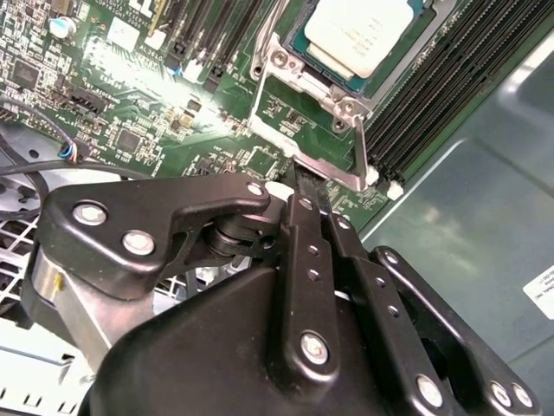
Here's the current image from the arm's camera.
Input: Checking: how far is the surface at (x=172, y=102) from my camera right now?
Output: ~19.0 cm
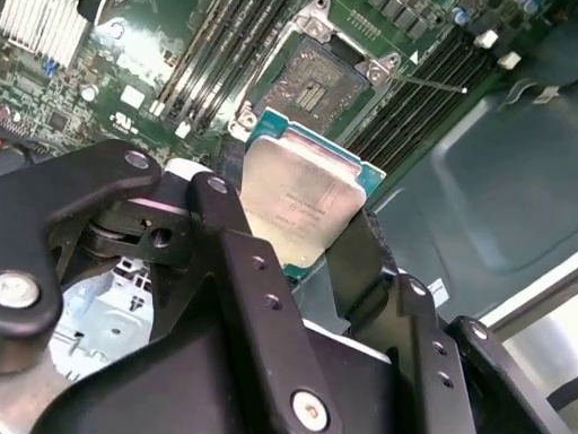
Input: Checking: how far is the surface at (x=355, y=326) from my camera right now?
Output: ~12.7 cm
